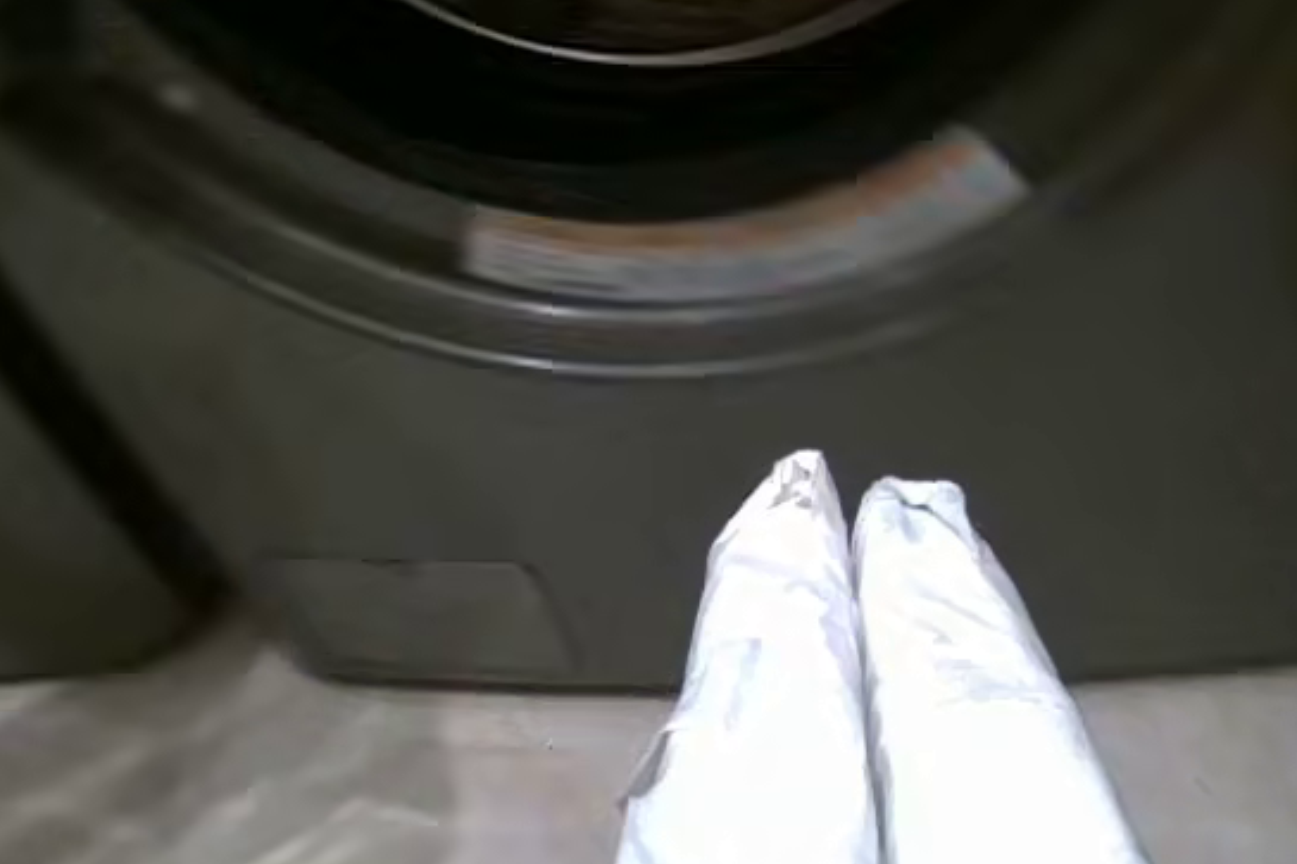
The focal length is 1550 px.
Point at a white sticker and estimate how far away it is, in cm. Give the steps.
Location: (793, 243)
Opposite edges: (479, 277), (1025, 183)
Span in the image = √((1025 - 479)² + (277 - 183)²) = 554 px
Physical span ≈ 24.2 cm
Distance = focal length · physical span / span in the image = 1550 · 24.2 / 554 = 67.7 cm
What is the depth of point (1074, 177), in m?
0.616
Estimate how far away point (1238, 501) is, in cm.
74.7
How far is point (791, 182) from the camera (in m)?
0.642
